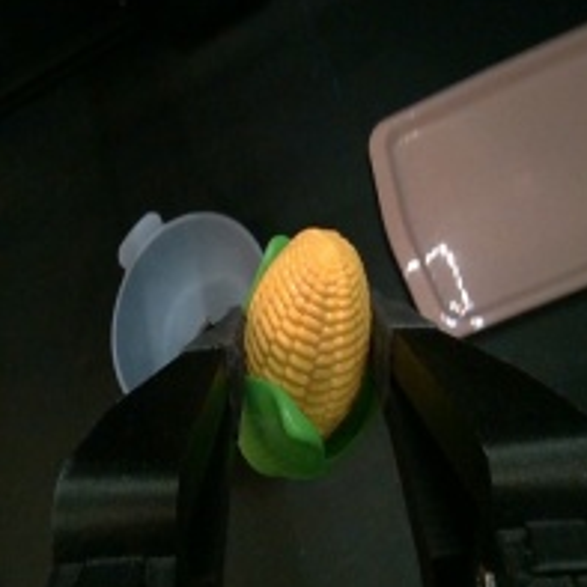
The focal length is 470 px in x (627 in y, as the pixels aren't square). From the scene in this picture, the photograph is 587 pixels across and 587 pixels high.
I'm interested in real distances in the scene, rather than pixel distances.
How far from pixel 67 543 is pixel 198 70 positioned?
0.510m

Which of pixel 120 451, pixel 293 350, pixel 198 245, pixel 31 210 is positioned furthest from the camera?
pixel 31 210

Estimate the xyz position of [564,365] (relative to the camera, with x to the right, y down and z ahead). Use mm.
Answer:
(193, 38, 338)

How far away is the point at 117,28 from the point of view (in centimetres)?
57.2

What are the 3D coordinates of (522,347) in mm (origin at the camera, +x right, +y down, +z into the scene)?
(169, 29, 348)

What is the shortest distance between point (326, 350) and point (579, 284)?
30.3 cm

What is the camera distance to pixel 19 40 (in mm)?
632

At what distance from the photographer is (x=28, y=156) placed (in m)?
0.552

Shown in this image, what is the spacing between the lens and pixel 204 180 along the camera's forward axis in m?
0.471

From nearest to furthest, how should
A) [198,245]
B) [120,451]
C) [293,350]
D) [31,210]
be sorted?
[120,451], [293,350], [198,245], [31,210]

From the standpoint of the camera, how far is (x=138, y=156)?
0.504m

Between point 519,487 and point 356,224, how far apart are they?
34.8 cm

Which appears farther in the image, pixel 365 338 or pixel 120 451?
pixel 365 338

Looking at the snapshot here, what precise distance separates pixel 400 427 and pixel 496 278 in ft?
0.917

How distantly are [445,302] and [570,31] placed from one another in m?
0.234

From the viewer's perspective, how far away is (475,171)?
0.399 m

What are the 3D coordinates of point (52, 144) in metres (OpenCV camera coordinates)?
(-0.290, -0.134, 0.547)

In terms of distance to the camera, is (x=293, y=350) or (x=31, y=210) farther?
(x=31, y=210)

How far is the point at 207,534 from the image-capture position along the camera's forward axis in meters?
0.106

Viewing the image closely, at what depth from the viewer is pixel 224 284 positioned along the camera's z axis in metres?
0.416

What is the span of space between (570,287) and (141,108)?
448 mm

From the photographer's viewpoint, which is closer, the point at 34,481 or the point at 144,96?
the point at 34,481

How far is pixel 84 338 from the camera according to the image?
1.465 ft
